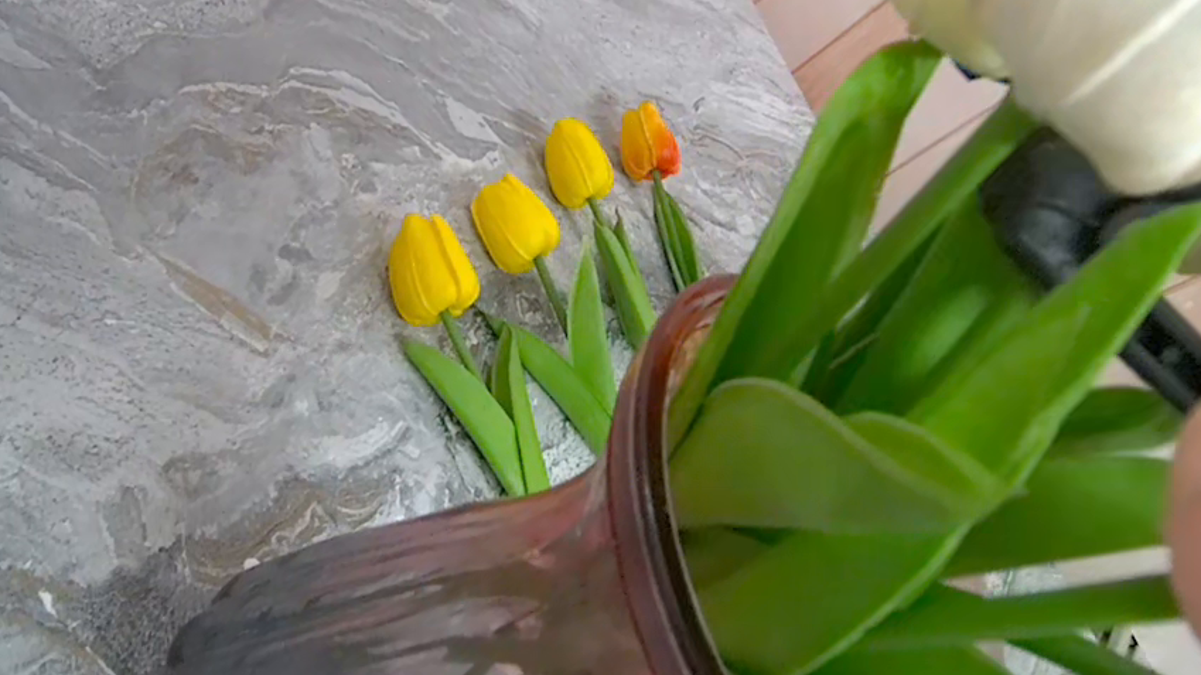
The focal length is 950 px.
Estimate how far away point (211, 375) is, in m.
0.338
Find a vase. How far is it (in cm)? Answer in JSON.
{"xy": [470, 660], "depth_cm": 19.3}
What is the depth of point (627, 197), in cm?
55.8
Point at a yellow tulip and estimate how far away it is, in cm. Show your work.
Location: (432, 270)
Endpoints: (406, 219), (447, 315)
Apparent span = √((447 − 406)² + (315 − 219)²) = 104 px
Actual span ≈ 4.3 cm
Depth = focal length × actual span / apparent span = 950 × 4.3 / 104 = 39.3 cm
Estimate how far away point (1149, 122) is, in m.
0.099
